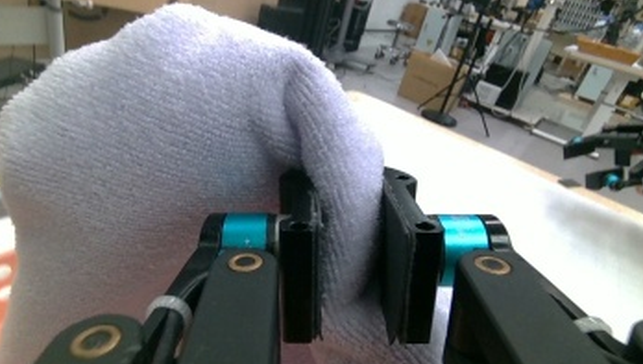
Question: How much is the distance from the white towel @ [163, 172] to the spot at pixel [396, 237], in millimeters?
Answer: 57

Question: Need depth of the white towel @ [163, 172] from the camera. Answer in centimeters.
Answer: 9.6

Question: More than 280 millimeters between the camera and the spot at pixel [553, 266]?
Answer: Yes

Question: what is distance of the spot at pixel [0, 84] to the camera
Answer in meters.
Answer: 1.769

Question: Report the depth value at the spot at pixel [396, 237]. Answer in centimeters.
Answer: 8.5

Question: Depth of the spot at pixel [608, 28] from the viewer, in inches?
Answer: 116.1

